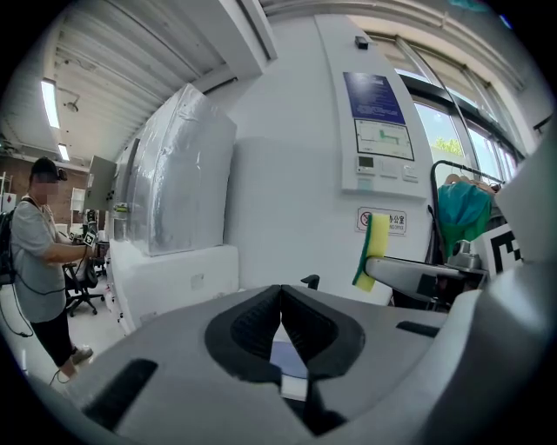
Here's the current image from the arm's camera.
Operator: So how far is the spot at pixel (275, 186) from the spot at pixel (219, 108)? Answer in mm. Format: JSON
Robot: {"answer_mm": 499}
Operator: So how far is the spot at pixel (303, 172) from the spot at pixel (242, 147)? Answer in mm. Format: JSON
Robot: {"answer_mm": 425}
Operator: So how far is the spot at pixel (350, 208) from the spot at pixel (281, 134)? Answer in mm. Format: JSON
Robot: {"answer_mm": 549}
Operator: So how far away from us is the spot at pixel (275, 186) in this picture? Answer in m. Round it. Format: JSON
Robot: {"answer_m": 0.66}
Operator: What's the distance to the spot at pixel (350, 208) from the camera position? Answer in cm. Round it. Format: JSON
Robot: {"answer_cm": 56}
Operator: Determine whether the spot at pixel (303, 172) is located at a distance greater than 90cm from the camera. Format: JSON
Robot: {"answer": false}
